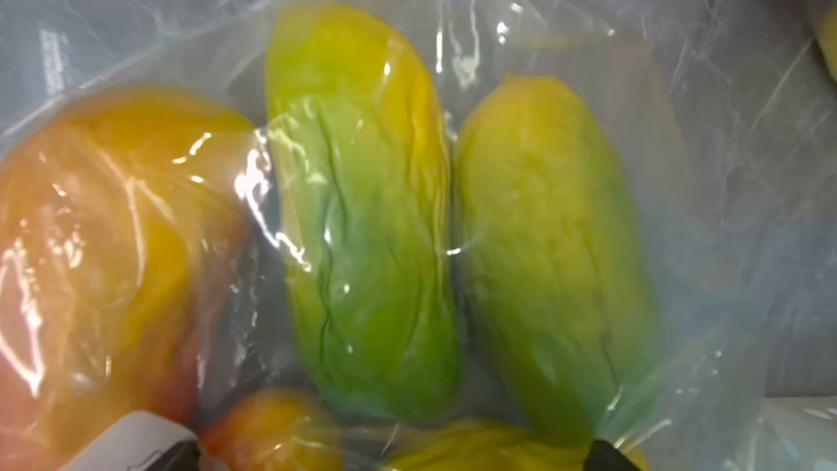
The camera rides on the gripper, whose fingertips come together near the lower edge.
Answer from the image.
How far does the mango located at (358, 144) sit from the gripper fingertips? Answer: Approx. 3.0 inches
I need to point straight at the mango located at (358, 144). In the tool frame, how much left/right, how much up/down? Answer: 0.4 inches to the left, then 2.4 inches up
